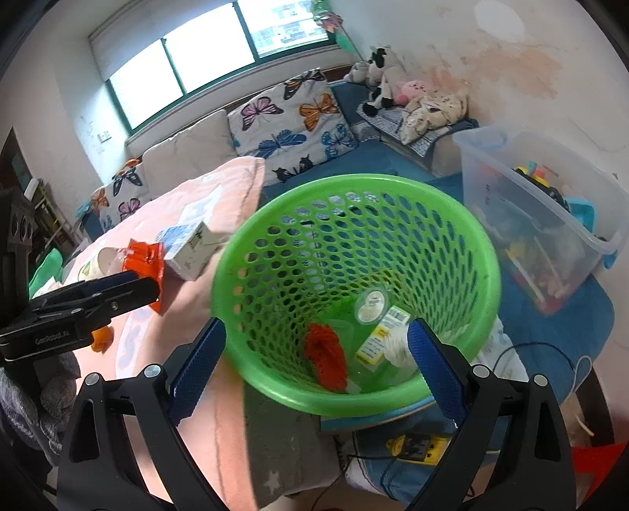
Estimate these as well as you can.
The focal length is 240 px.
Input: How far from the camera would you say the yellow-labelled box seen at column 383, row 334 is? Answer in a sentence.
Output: By my estimate, the yellow-labelled box seen at column 383, row 334 is 34 centimetres from the camera.
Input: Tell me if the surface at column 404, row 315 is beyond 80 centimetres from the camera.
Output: no
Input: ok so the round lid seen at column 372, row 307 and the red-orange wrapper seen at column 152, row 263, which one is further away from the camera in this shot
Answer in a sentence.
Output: Seen from the camera, of the round lid seen at column 372, row 307 and the red-orange wrapper seen at column 152, row 263 the further one is the round lid.
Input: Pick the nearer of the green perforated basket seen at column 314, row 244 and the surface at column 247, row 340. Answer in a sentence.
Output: The green perforated basket seen at column 314, row 244 and the surface at column 247, row 340 differ in depth, and the closer of them is the surface at column 247, row 340.
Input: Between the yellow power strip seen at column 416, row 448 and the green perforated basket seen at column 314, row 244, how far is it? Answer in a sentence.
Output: The direct distance between the green perforated basket seen at column 314, row 244 and the yellow power strip seen at column 416, row 448 works out to 33 centimetres.
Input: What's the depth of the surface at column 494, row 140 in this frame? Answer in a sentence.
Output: Relative to the camera, the surface at column 494, row 140 sits at a depth of 46 centimetres.
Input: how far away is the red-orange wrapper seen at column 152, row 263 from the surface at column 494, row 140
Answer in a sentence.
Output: The vector from the surface at column 494, row 140 to the red-orange wrapper seen at column 152, row 263 has a length of 77 centimetres.
